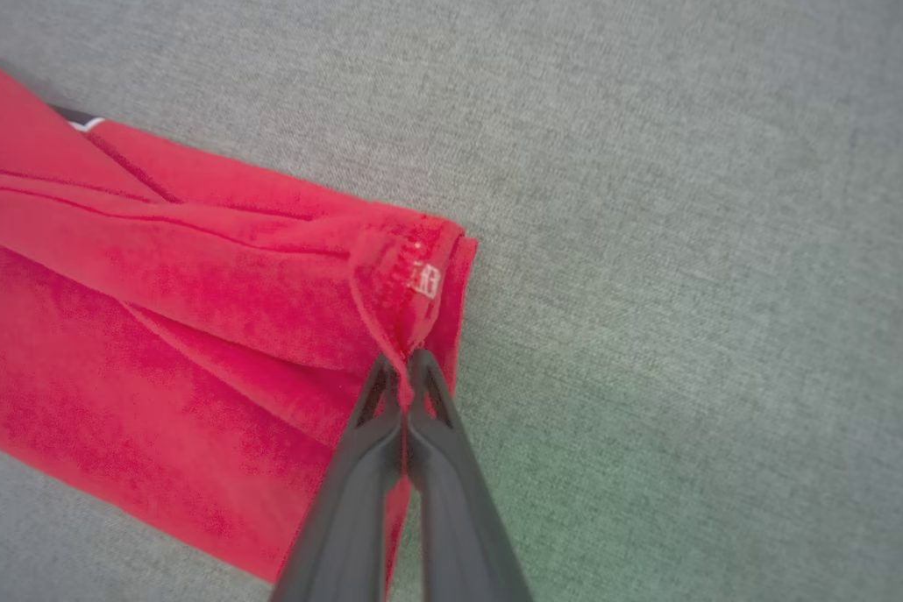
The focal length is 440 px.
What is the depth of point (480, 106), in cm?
14.3
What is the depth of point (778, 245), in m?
0.124
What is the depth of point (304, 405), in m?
0.125
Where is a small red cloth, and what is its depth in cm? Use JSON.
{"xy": [132, 302], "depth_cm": 13.5}
